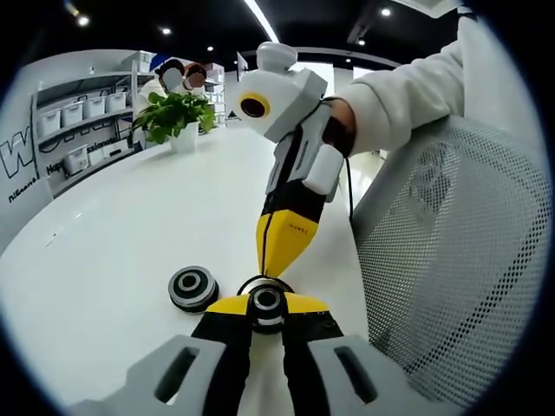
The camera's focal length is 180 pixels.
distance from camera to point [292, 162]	16cm.
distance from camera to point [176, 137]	65cm.
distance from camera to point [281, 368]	9cm.
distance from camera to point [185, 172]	45cm.
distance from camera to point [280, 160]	17cm.
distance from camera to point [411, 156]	18cm.
